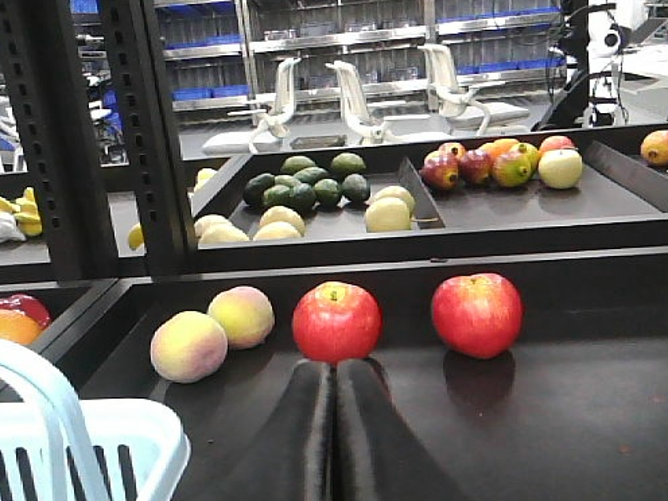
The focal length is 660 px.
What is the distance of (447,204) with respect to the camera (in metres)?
1.31

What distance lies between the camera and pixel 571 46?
90.22 inches

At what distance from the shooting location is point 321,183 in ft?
4.46

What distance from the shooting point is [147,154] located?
837 millimetres

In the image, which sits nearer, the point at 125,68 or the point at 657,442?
the point at 657,442

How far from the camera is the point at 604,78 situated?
2169mm

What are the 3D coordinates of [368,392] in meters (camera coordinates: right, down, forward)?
(0.005, 0.022, 0.103)

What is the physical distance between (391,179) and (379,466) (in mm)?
1473

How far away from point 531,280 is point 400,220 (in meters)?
0.29

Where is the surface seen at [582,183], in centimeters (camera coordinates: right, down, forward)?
(50.3, -13.5, 136.1)

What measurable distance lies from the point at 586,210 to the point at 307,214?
20.32 inches

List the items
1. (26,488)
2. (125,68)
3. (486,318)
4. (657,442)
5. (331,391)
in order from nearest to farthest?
(331,391)
(26,488)
(657,442)
(486,318)
(125,68)

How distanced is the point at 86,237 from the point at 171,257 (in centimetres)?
12.5

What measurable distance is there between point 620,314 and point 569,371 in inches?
6.12

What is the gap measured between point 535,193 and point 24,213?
40.21 inches

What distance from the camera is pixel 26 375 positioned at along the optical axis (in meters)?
0.27

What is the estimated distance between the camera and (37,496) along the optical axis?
0.43 metres

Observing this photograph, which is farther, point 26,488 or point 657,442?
point 657,442

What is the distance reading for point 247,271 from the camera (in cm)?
86.3

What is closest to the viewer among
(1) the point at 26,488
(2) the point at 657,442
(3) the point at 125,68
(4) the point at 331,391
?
(4) the point at 331,391

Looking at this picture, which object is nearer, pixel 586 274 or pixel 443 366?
pixel 443 366

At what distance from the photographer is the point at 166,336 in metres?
0.71

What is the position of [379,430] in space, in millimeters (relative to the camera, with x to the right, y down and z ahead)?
(6, 24, 91)
